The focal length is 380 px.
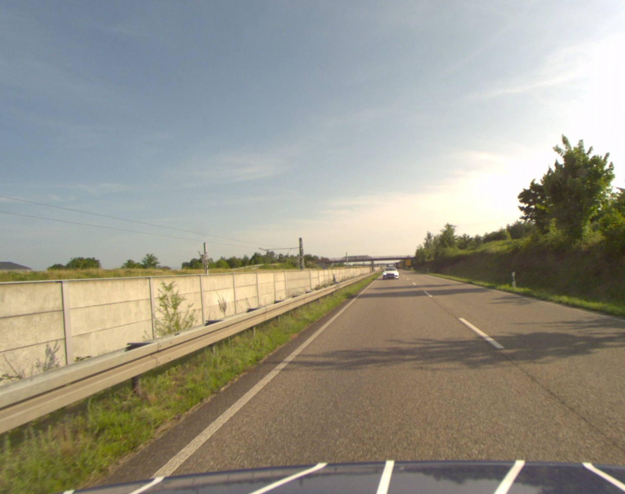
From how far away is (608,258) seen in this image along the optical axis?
1668 centimetres

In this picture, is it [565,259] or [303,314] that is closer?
[303,314]

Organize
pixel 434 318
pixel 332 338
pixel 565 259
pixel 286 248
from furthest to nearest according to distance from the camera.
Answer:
1. pixel 286 248
2. pixel 565 259
3. pixel 434 318
4. pixel 332 338

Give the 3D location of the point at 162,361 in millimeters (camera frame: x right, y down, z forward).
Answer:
(-1745, 1408, 5097)

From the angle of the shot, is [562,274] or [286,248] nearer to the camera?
[562,274]

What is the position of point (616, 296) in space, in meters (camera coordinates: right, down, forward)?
(11.90, 1.90, 12.83)

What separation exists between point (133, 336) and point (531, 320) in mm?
16884

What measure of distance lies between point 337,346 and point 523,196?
1081 inches

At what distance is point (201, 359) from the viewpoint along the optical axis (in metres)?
6.59

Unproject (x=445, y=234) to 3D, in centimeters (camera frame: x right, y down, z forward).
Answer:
(2719, -257, 7368)

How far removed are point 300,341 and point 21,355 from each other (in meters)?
10.1

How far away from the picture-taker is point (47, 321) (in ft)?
49.6

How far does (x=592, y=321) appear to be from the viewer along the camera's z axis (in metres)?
8.61

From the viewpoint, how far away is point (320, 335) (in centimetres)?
972

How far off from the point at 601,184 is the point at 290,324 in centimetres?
2079

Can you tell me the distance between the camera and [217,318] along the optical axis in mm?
27067

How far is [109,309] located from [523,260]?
91.1 feet

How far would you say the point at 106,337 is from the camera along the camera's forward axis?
17571 mm

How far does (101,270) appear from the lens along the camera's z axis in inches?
2111

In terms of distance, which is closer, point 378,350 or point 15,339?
point 378,350

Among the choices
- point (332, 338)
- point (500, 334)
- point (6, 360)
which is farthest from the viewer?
point (6, 360)

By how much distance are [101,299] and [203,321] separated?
27.4 feet

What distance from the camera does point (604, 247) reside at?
17.1 metres
